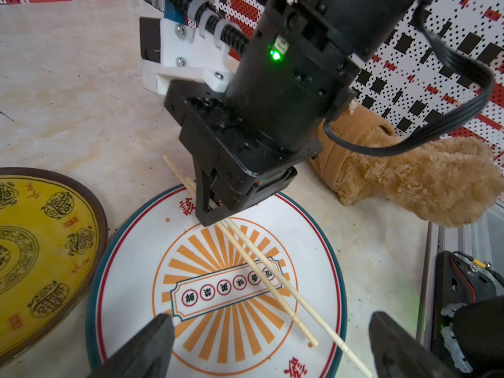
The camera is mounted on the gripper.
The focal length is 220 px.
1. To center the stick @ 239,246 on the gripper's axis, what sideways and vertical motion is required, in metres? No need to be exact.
It's 0.03 metres to the left and 0.05 metres down.
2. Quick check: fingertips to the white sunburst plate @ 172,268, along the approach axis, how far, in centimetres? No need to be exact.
The white sunburst plate @ 172,268: 8 centimetres.
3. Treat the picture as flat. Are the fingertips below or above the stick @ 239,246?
The fingertips appear below the stick @ 239,246 in the picture.
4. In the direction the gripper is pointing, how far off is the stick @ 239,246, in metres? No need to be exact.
0.11 metres forward.
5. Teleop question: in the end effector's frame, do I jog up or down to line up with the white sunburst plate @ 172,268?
The gripper should go down.
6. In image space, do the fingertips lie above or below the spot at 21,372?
In the image, the fingertips are above the spot at 21,372.
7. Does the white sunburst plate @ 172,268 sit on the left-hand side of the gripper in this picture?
Yes.
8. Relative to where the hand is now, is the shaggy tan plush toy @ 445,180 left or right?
The shaggy tan plush toy @ 445,180? right.
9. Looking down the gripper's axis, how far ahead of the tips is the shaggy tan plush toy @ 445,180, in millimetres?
121 millimetres or so.
